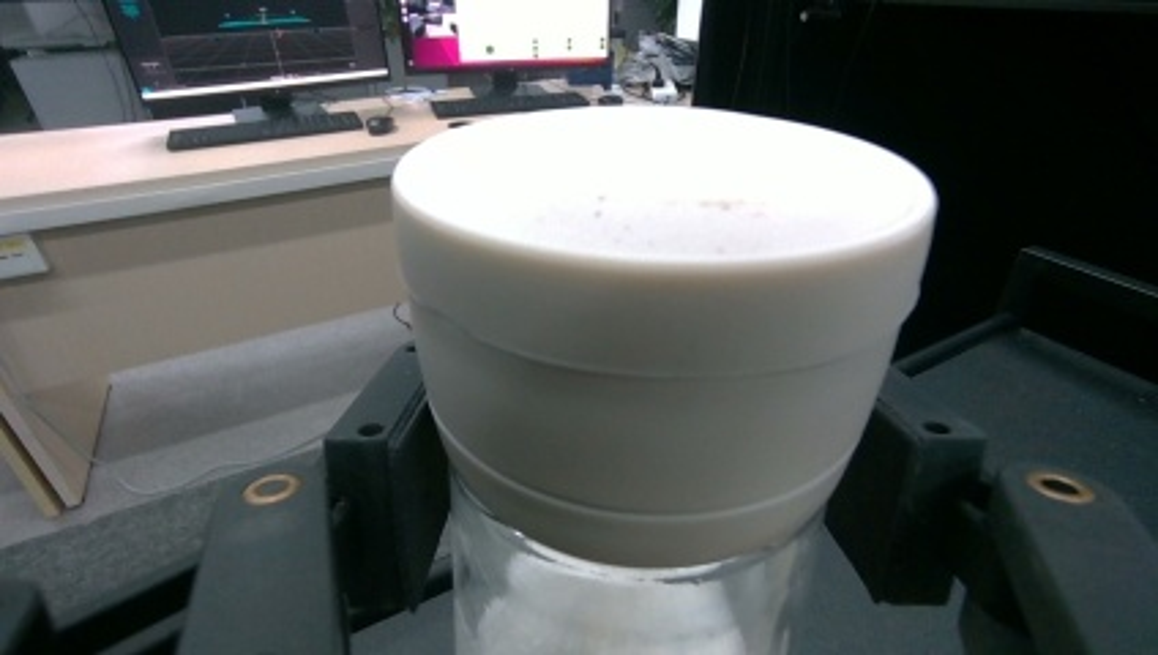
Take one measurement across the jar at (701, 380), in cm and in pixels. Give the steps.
Real size: about 5.0 cm
Edge pixels: (424, 380), (880, 380)
Size in pixels = 880 - 424 = 456 px
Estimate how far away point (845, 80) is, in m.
1.269
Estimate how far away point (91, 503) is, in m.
1.490
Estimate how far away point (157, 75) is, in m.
1.599
